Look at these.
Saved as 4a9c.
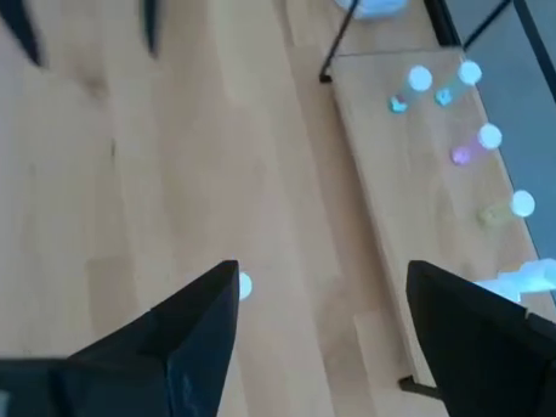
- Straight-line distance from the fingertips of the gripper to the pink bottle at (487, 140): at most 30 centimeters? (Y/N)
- N
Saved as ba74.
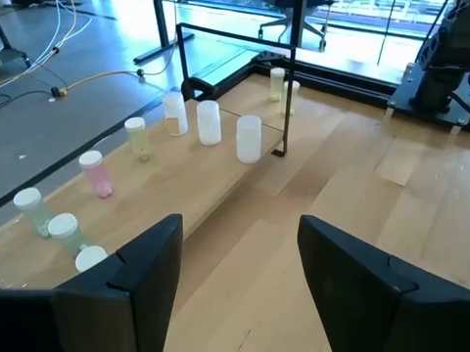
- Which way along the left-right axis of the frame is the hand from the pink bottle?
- right
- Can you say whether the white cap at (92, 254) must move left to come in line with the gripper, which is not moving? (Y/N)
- N
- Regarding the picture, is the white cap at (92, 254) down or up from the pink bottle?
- down
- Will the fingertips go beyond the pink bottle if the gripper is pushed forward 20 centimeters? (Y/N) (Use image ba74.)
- N
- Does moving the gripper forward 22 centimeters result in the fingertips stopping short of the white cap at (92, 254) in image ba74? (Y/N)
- N
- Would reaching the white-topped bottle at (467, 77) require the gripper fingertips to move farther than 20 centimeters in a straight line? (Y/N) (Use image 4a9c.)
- Y
